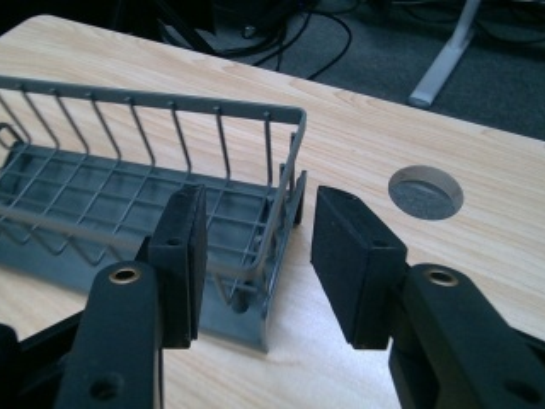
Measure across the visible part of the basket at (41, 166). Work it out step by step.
True span ≈ 13.3 cm
Edges: (60, 283), (111, 88)
Apparent span = √((111 − 60)² + (283 − 88)²) = 202 px
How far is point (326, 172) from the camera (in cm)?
28.8
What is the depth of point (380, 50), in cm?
140.5
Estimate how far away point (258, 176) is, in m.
0.294
